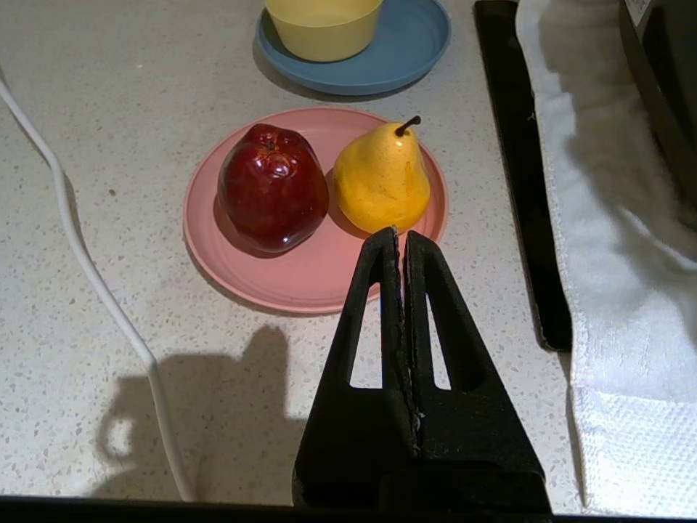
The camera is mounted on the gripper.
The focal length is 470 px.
### Tell me how far into the scene the white towel at x=645, y=305 sits, measured from the camera.
It's 32.6 cm away.

### Could you estimate how far the surface at x=299, y=317 is from the camera?
Around 33.2 cm.

### Let me know the depth of the surface at x=152, y=404.
Roughly 29.9 cm.

### Judge whether the surface at x=265, y=359 lies more than 43 cm away from the camera. Yes or no?
no

### In this picture, how far from the camera is the surface at x=340, y=218?
Roughly 36.7 cm.

